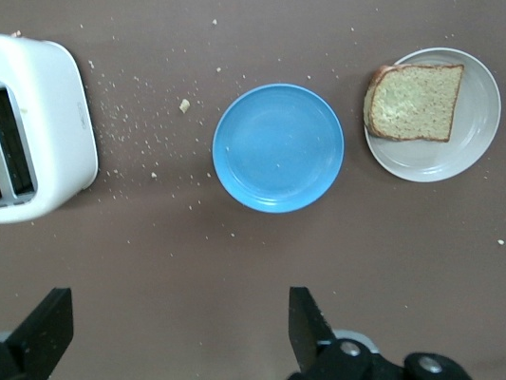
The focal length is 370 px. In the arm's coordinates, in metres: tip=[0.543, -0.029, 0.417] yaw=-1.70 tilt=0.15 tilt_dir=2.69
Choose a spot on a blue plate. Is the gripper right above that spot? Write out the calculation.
Blue plate: at (279, 137)
Spot straight below the gripper: (211, 133)
Error right in the image ≈ 0.105 m
Error up in the image ≈ -0.006 m
Image right, in the arm's axes = (cos(yaw), sin(yaw)) = (cos(-1.70), sin(-1.70)) = (-0.129, -0.992)
Image up, in the arm's axes = (-sin(yaw), cos(yaw)) = (0.992, -0.129)
Move = error right × image right + error up × image up = 0.105 × (-0.129, -0.992) + (-0.006) × (0.992, -0.129) = (-0.019, -0.103) m
Goal = tip + move = (0.543, -0.029) + (-0.019, -0.103) = (0.524, -0.132) m
Length of the move = √((-0.019)² + (-0.103)²) = 0.105 m
Lined up (within 0.02 m)? 0.105 ≥ 0.02, so no
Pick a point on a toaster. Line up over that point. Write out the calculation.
Toaster: at (22, 83)
Spot straight below the gripper: (211, 133)
Error right in the image ≈ -0.206 m
Error up in the image ≈ 0.088 m
Image right, in the arm's axes = (cos(yaw), sin(yaw)) = (cos(-1.70), sin(-1.70)) = (-0.129, -0.992)
Image up, in the arm's axes = (-sin(yaw), cos(yaw)) = (0.992, -0.129)
Move = error right × image right + error up × image up = -0.206 × (-0.129, -0.992) + 0.088 × (0.992, -0.129) = (0.114, 0.193) m
Goal = tip + move = (0.543, -0.029) + (0.114, 0.193) = (0.657, 0.164) m
Length of the move = √(0.114² + 0.193²) = 0.224 m
Already lined up (within 0.02 m)? 0.224 ≥ 0.02, so no
